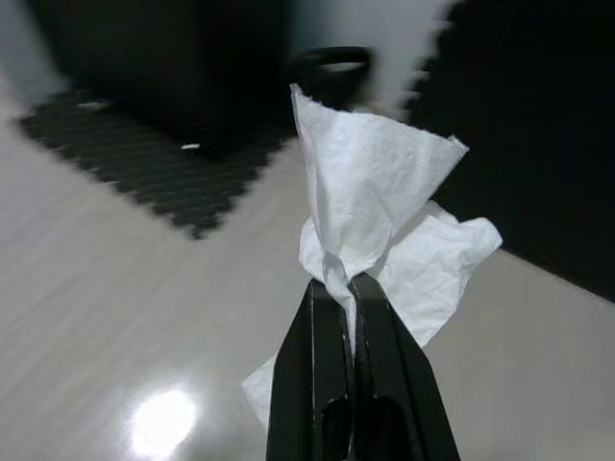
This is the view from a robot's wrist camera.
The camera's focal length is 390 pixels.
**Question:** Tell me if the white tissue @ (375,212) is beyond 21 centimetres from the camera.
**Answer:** no

